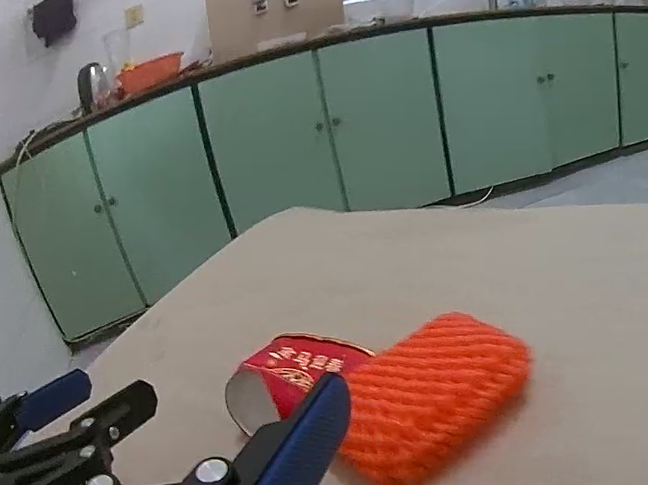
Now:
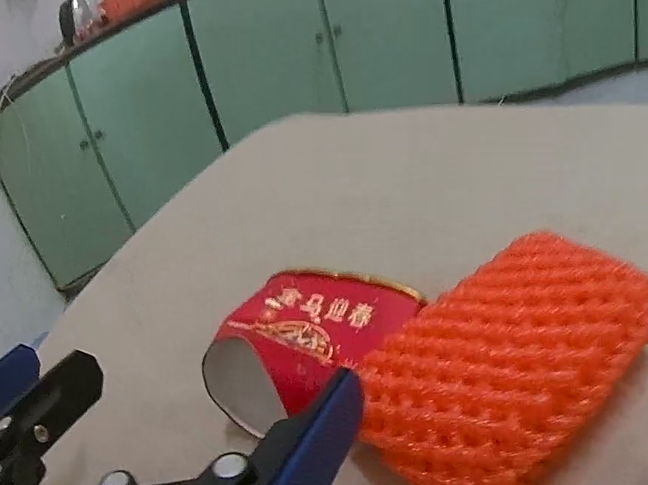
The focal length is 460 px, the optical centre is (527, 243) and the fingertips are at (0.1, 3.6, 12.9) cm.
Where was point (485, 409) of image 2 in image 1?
[396, 416]
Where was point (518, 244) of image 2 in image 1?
[436, 320]
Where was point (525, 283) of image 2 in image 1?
[433, 344]
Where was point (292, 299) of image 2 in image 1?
[288, 353]
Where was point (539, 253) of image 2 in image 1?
[446, 326]
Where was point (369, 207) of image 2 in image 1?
[347, 291]
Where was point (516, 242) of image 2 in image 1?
[435, 319]
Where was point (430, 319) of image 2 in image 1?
[371, 365]
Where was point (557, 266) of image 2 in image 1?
[455, 334]
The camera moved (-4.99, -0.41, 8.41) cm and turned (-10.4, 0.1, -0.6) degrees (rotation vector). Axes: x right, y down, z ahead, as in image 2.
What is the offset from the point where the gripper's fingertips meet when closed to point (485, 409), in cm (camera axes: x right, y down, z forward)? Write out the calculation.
Same point in image 1: (396, 416)
Lens distortion: too large to triangulate
Depth ~ 12.1 cm
Right of the camera ~ -1.2 cm
Down from the camera ~ 4.6 cm
Offset = (right, down, depth) - fingertips = (-1.2, 4.6, 12.1) - (0.1, 3.6, 12.9) = (-1.3, 1.0, -0.8) cm
Would the fingertips close on that exact spot? yes
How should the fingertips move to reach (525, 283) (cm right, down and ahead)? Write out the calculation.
Same point in image 1: (433, 344)
Lens distortion: small
Corrected for the turn = (433, 344) rotated by (10.4, -0.1, 0.6) degrees = (434, 258)
Disparity in x = 434 - 525 = -91 px
Pixels from centre = 434 - 527 = -93 px
Depth = (focal length * move right - pixels from centre * move ahead) / disparity = (460 * (-4.99) - (-93) * 8.41) / (-91) = (-2295.4 - (-782.13)) / (-91) = -1513.27 / (-91) = 16.6 cm
Right of the camera = (x - centre x) * depth / focal length = (525 - 527) * 16.6 / 460 = -0.1 cm
Down from the camera = (y - centre y) * depth / focal length = (283 - 243) * 16.6 / 460 = 1.4 cm
Offset = (right, down, depth) - fingertips = (-0.1, 1.4, 16.6) - (0.1, 3.6, 12.9) = (-0.2, -2.2, 3.7) cm
Would the fingertips close on that exact spot? no
